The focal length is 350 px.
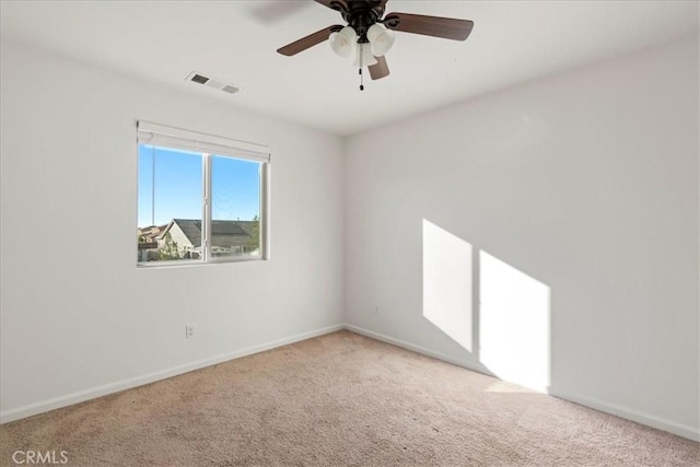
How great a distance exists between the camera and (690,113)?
6.93 feet

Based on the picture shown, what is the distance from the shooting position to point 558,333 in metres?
2.62

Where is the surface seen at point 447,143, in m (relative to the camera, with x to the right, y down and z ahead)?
(0.94, -0.86, 3.32)

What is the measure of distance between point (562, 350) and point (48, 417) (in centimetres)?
363

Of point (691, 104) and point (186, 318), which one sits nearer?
point (691, 104)

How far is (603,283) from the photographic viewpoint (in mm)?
2424

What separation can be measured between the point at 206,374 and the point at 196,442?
3.30ft

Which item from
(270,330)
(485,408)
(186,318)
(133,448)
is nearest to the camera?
(133,448)

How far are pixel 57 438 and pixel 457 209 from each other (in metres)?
3.33

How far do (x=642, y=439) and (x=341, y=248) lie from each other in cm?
314

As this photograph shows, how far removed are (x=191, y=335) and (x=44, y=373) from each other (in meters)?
1.00

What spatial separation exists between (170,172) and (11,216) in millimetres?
1102

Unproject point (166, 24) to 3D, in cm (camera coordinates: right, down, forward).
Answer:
(-109, -124, 205)

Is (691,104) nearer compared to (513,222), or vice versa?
(691,104)

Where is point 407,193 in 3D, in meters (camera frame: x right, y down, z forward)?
(0.61, -0.43, 3.67)

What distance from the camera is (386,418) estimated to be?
2322 mm

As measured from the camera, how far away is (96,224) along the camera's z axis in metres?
2.58

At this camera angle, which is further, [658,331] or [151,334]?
[151,334]

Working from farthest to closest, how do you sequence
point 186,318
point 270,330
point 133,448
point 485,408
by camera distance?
point 270,330 > point 186,318 > point 485,408 > point 133,448

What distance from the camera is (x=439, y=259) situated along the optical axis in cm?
338

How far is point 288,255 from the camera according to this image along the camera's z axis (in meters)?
3.83

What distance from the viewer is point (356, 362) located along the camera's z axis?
3289 mm

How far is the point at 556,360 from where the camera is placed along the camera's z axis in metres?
2.63
